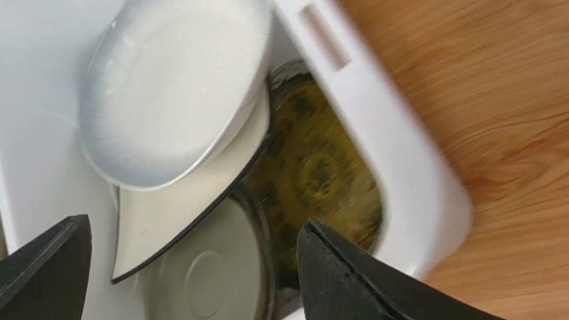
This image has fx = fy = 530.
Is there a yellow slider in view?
No.

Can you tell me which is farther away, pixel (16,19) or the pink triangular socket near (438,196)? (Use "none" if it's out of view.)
none

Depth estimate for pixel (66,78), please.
0.545 m.

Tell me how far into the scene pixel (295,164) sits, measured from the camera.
0.395 m.

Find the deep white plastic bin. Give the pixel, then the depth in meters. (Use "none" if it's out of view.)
(409,142), 0.213 m

